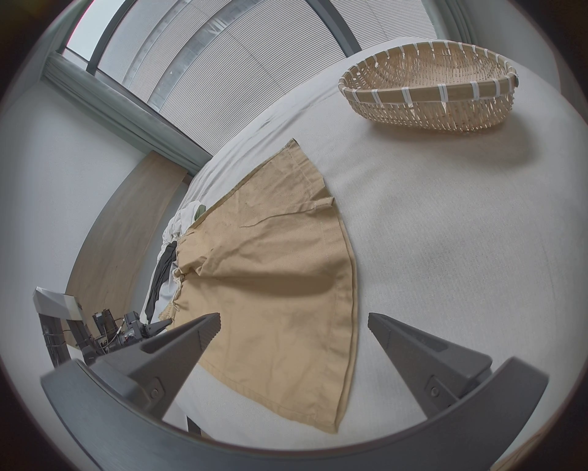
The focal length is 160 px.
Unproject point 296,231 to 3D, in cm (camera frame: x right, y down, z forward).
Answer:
(0.3, -0.5, 17.8)

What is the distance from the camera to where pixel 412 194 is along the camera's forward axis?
0.13m

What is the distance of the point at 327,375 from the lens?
0.359ft

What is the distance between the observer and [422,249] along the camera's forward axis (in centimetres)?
10.6

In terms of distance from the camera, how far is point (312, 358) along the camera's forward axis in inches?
4.91

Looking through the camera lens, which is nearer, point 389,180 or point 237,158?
point 389,180

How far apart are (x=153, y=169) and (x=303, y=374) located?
154.0cm

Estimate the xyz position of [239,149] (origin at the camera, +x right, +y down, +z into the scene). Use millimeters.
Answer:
(-231, -367, 608)

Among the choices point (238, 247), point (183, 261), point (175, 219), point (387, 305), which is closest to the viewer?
point (387, 305)

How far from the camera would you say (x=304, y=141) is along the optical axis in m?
0.30

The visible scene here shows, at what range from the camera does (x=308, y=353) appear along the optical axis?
0.13m

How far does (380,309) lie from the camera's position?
111mm

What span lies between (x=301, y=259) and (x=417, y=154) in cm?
17.3

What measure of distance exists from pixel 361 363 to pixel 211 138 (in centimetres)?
152.3

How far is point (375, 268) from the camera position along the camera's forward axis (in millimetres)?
128

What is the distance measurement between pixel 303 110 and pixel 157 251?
3.750ft

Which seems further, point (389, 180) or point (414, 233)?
point (389, 180)

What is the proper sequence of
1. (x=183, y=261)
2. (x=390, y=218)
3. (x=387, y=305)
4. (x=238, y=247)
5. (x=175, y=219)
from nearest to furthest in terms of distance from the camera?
(x=387, y=305), (x=390, y=218), (x=238, y=247), (x=183, y=261), (x=175, y=219)

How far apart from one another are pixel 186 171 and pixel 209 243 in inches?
49.88

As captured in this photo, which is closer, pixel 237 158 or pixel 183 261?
pixel 183 261

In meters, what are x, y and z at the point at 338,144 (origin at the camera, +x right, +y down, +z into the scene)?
(0.073, -0.149, 0.232)

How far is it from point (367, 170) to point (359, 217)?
66 millimetres

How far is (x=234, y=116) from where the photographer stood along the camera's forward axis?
38.58 inches
